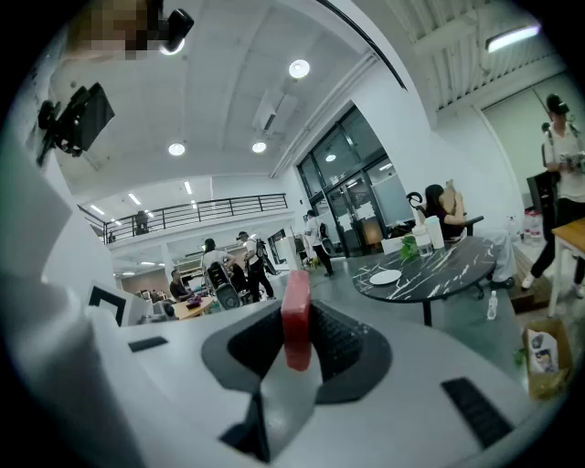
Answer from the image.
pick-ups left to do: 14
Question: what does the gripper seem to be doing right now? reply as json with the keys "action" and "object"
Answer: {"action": "holding", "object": "red block"}

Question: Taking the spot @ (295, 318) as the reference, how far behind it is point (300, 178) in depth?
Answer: By about 5.73 m.

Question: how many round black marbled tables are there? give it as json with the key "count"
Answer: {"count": 1}

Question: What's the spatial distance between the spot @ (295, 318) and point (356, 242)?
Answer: The distance is about 4.83 m.

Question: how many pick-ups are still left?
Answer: 14 pick-ups

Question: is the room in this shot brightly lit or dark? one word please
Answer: bright

